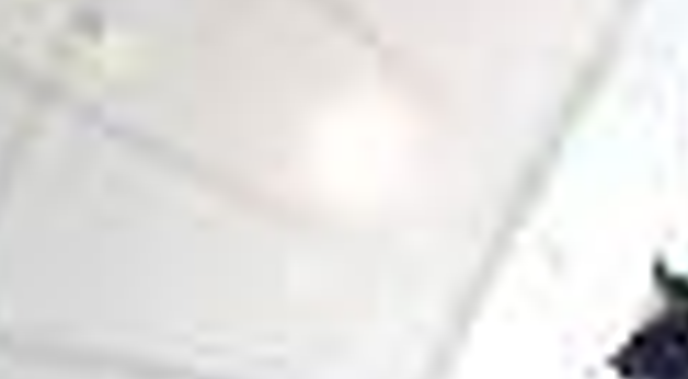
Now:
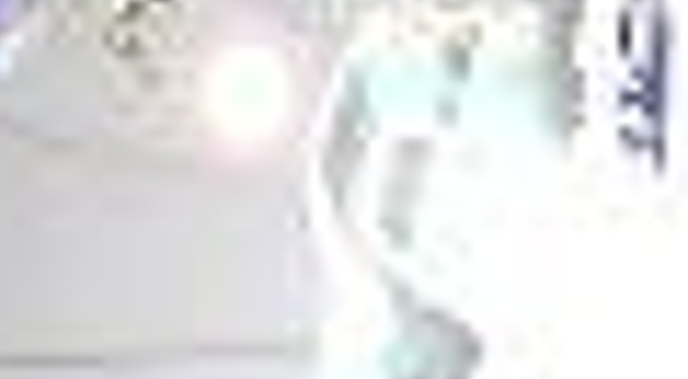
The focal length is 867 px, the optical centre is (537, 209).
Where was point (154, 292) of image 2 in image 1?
[229, 321]
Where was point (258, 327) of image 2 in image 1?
[324, 377]
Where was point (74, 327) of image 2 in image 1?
[146, 338]
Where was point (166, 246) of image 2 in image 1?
[251, 280]
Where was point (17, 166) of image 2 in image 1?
[131, 172]
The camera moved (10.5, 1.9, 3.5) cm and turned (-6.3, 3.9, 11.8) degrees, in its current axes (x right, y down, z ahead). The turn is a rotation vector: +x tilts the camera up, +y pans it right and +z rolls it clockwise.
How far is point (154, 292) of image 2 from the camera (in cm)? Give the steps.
In image 1: (229, 321)
Lens distortion: too large to triangulate
Depth by eye ~ 248.5 cm
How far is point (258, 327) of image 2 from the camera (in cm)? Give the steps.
In image 1: (324, 377)
Lens distortion: too large to triangulate
Depth by eye ~ 299.1 cm
